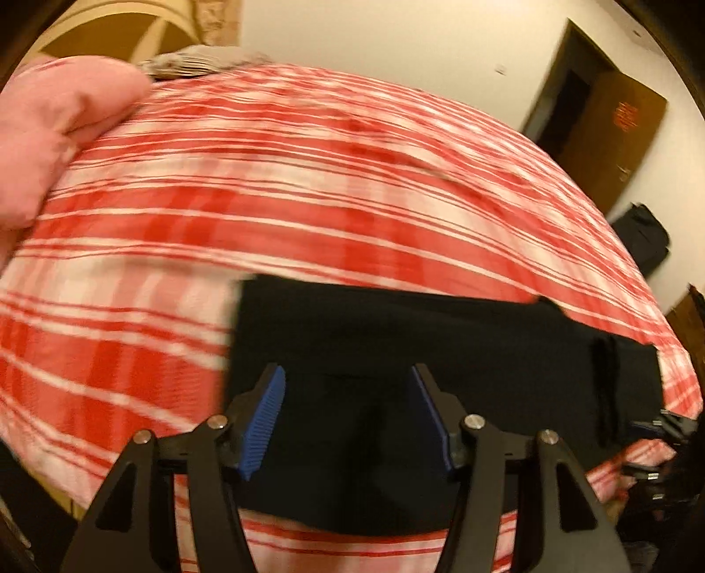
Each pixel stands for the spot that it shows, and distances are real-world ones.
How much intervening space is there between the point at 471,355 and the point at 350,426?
86 millimetres

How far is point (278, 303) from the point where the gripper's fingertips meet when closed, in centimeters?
5.0

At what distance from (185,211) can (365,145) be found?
253 millimetres

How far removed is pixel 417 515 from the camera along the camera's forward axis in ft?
0.33

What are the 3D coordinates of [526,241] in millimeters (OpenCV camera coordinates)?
(244, -79, 295)

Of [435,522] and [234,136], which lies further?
[234,136]

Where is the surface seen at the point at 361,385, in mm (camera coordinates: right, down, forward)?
(9, 44, 133)

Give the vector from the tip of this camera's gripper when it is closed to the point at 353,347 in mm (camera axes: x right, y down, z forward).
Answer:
(5, -10, 10)

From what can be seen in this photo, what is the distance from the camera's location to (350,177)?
0.26m

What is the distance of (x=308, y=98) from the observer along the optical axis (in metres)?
0.45

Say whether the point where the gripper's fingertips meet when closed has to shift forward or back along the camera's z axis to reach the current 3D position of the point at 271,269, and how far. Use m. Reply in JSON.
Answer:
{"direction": "forward", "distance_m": 0.044}

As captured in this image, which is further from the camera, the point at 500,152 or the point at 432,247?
the point at 500,152

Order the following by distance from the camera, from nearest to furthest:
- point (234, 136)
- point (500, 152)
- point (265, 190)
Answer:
point (265, 190) < point (234, 136) < point (500, 152)

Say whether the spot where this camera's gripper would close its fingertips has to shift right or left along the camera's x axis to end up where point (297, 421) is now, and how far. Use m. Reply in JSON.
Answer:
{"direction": "left", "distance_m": 0.022}

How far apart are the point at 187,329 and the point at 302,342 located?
72 millimetres

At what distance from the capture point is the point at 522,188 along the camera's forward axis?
432 mm

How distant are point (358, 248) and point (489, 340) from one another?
116 mm

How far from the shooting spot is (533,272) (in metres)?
0.26

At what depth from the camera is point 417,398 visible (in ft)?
0.33

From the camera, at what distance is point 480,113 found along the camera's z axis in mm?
1086

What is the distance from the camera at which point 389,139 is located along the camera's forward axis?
1.217 feet

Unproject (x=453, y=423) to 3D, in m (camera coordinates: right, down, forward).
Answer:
(0.035, 0.039, 0.075)

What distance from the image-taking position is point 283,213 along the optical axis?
0.21m

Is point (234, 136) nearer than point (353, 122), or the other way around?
point (234, 136)

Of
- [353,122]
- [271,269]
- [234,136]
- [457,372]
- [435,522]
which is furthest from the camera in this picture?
[353,122]

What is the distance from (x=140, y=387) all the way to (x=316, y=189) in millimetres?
217

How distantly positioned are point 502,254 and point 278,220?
0.23 meters
